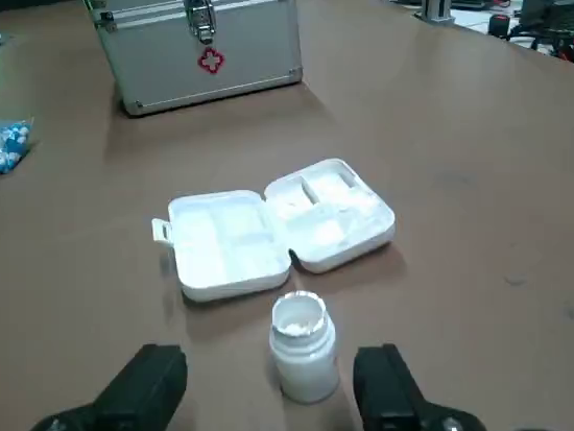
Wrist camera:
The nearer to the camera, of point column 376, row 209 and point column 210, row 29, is point column 376, row 209.
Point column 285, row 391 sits two hundred ten millimetres from the camera.
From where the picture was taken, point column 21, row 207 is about four hundred three millimetres away.
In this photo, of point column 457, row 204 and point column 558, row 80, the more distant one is point column 558, row 80.
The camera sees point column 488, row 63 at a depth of five hundred seventy-one millimetres.
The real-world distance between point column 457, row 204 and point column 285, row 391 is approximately two hundred nine millimetres.
